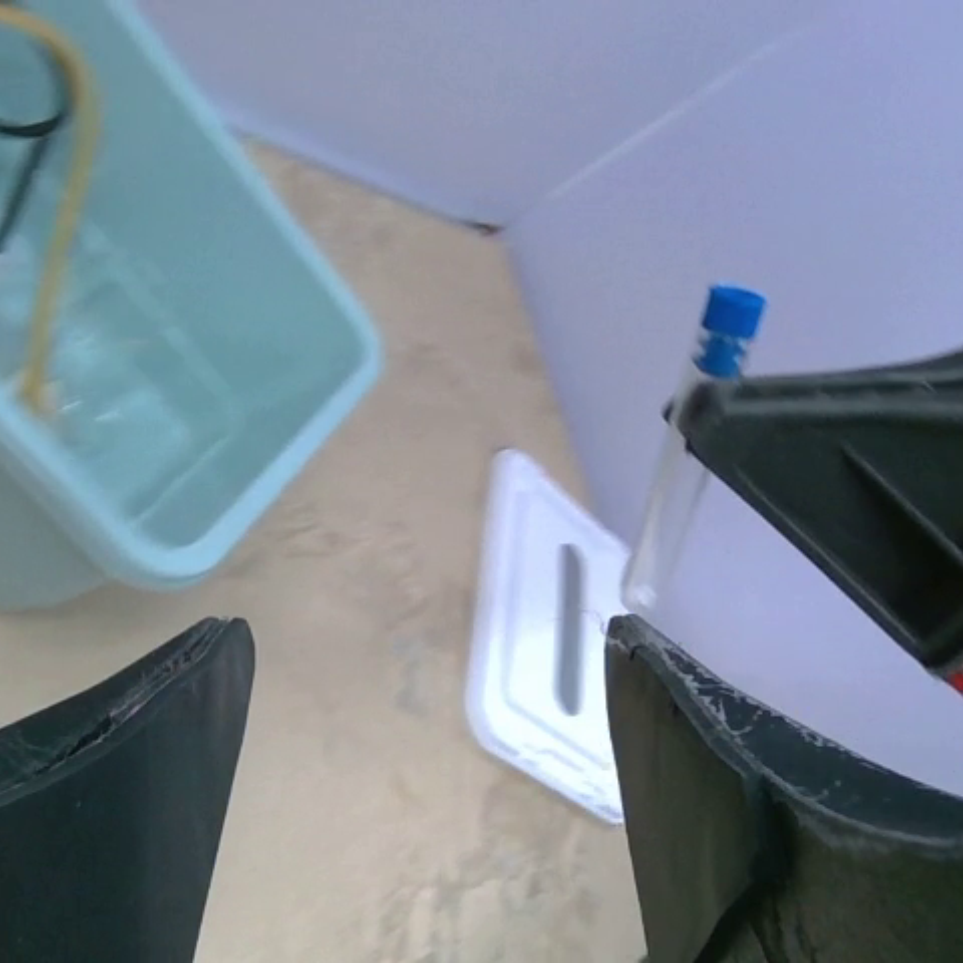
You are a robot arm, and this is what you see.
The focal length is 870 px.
Prompt: Seen from the wrist camera, should the robot steer its gripper right or left to retreat from the blue-capped tube at x=731, y=319?
Response: left

Prompt: In a selfie-style mirrored version of this photo, is the teal bin at x=217, y=352 on the left side?
Response: no

Prompt: To fix the centring error on the teal bin at x=217, y=352, should the camera be rotated right or left?
Response: left

Prompt: Should the gripper head right in the camera's view if it wants to get sideways closer to the blue-capped tube at x=731, y=319?
Response: yes

